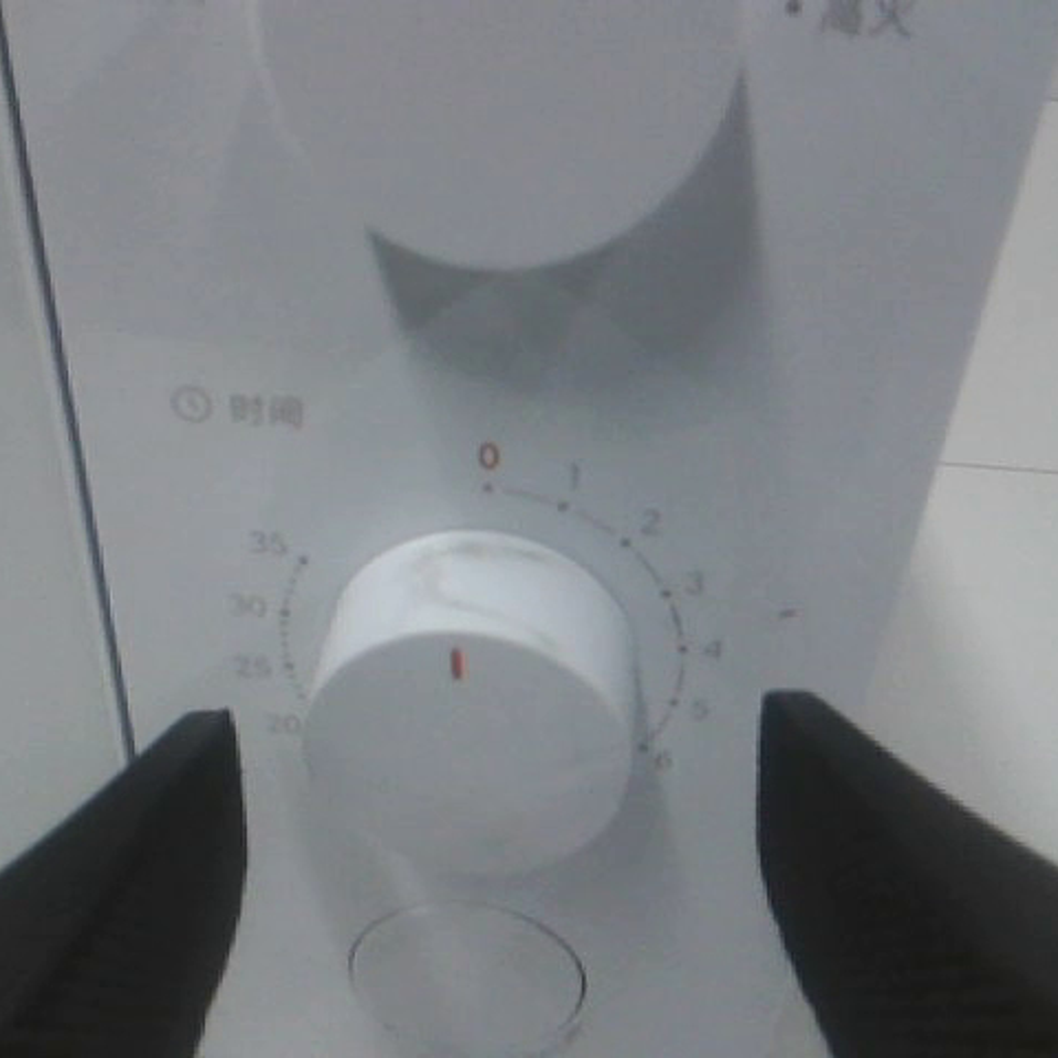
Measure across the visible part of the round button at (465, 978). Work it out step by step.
Real size ≈ 3.6 cm
Edges: (351, 978), (585, 978)
Size in pixels = 585 - 351 = 234 px
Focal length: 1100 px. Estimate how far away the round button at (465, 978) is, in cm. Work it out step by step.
Depth = focal length × real size / size in pixels = 1100 × 3.6 / 234 = 16.9 cm
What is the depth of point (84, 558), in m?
0.13
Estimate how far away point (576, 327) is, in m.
0.11
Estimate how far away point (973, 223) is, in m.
0.10
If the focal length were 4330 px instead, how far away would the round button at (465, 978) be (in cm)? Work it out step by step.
Depth = focal length × real size / size in pixels = 4330 × 3.6 / 234 = 66.6 cm
